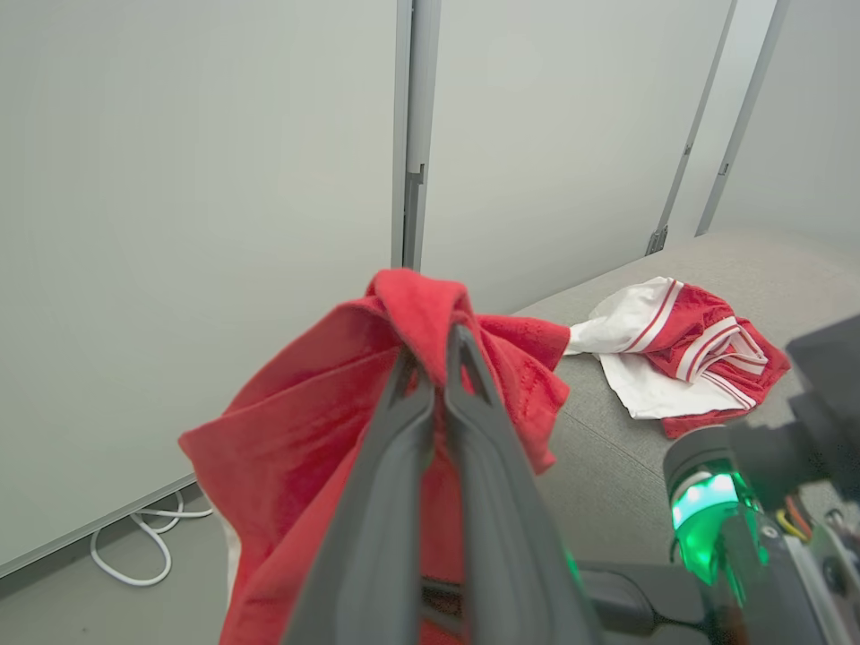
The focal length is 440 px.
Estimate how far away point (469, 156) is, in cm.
79.4
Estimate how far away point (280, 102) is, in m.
0.541
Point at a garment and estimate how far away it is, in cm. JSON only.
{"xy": [694, 368], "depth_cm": 45.1}
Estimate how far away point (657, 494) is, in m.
0.404
